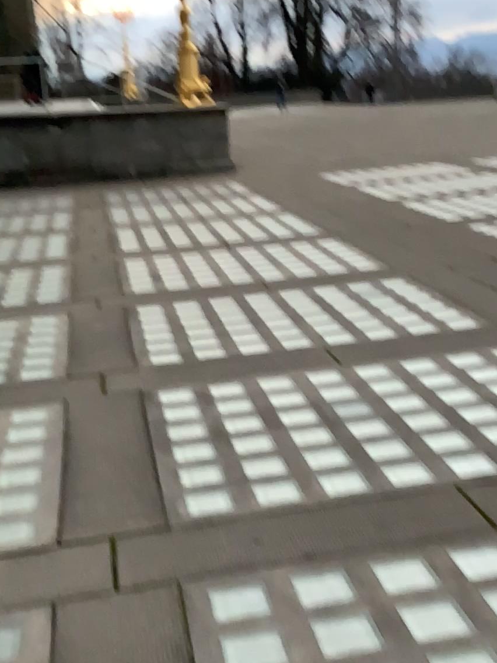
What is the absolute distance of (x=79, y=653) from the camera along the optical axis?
8.76 ft

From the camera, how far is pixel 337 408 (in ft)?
14.1

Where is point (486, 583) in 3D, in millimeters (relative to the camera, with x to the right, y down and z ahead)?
(740, 785, 2855)

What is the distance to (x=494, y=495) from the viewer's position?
344 cm

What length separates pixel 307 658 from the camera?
249cm

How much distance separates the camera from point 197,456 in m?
4.14

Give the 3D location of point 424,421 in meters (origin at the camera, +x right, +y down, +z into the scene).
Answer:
(0.80, 0.41, 4.17)

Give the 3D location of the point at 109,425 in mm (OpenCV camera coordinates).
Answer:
(-641, 440, 4346)

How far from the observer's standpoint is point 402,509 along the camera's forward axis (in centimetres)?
336

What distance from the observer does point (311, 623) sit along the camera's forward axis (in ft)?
8.91

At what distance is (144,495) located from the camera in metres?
3.72

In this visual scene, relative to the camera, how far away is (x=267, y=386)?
4587 millimetres
